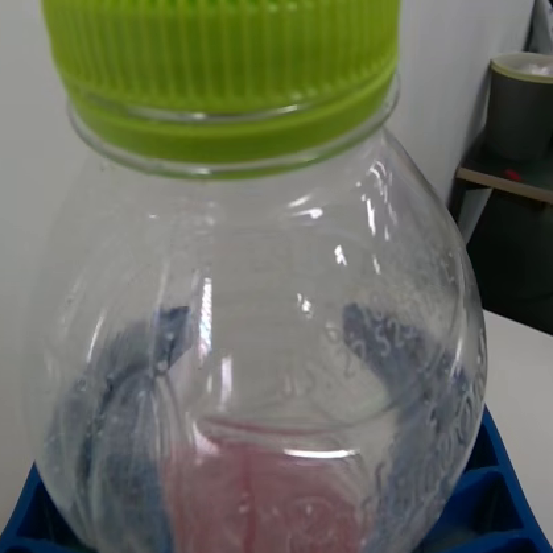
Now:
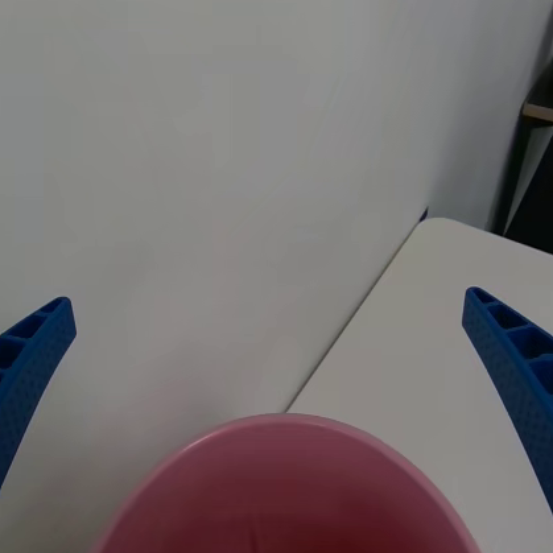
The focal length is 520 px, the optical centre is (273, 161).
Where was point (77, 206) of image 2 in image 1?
[65, 251]
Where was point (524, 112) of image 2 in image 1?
[458, 175]
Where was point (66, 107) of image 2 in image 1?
[64, 171]
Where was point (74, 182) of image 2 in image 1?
[65, 232]
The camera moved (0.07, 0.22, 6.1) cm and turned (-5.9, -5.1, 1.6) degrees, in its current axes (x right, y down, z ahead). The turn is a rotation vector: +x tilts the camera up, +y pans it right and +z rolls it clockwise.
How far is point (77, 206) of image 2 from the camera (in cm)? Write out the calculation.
Same point in image 1: (65, 251)
Lens distortion: small
Corrected for the turn = (65, 251) rotated by (5.9, 5.1, -1.6) degrees = (121, 200)
Disparity in x = 121 - 77 = 44 px
Pixels from centre = 121 - 273 = -152 px
Depth = (focal length · move right - pixels from centre · move ahead) / disparity = (520 · 0.07 - (-152) · 6.1) / 44 = (36.4 - (-927.2)) / 44 = 963.6 / 44 = 21.9 cm
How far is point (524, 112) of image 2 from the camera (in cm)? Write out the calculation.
Same point in image 1: (458, 175)
Lens distortion: small
Corrected for the turn = (458, 175) rotated by (5.9, 5.1, -1.6) degrees = (512, 115)
Disparity in x = 512 - 524 = -12 px
Pixels from centre = 512 - 273 = 239 px
Depth = (focal length · move right - pixels from centre · move ahead) / disparity = (520 · 0.07 - 239 · 6.1) / (-12) = (36.4 - 1457.9) / (-12) = -1421.5 / (-12) = 118.5 cm
